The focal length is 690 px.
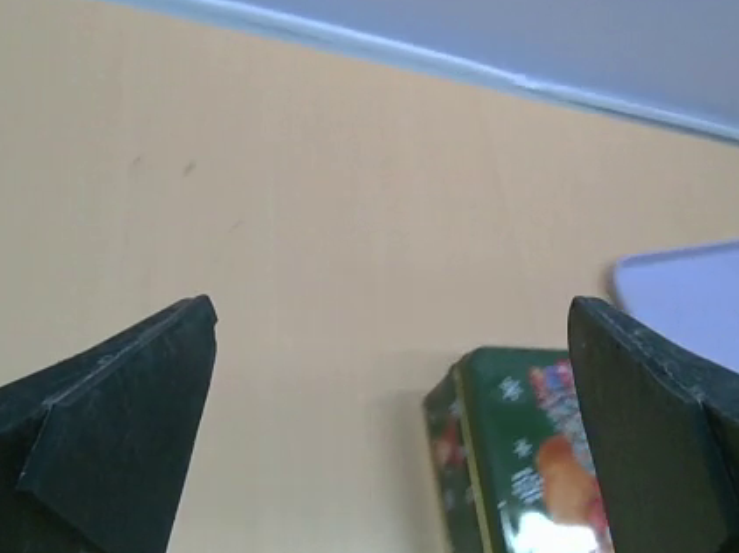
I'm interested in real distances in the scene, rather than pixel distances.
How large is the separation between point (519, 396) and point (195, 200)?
0.25 meters

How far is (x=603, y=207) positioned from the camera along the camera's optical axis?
0.60 metres

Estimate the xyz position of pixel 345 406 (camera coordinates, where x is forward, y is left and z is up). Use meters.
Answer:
(0.419, 0.014, -0.078)

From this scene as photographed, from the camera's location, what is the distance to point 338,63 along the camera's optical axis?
591mm

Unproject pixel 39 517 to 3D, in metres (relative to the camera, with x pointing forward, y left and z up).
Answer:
(0.088, 0.040, -0.029)

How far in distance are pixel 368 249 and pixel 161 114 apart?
177mm

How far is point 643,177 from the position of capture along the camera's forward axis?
64.6 centimetres

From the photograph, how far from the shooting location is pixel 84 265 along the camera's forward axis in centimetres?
41.5

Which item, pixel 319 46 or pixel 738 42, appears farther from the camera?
pixel 738 42

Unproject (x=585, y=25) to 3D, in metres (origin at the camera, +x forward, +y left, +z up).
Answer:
(0.638, -0.210, 0.244)

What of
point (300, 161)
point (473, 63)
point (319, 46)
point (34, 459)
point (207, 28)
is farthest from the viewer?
point (473, 63)

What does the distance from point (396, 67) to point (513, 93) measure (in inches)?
4.81

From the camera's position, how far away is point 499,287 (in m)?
0.51

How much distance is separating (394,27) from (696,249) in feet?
1.13

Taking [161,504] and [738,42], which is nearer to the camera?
[161,504]

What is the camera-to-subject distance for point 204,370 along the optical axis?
15.0 centimetres

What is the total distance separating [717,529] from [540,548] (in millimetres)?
282

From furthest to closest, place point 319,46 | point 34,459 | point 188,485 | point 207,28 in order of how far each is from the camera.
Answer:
point 319,46 → point 207,28 → point 188,485 → point 34,459

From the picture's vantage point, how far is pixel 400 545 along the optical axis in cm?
38.4

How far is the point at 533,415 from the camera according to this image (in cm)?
37.5

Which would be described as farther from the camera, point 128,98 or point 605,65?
point 605,65

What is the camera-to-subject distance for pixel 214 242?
0.45 metres

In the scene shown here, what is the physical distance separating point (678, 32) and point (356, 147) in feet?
1.20
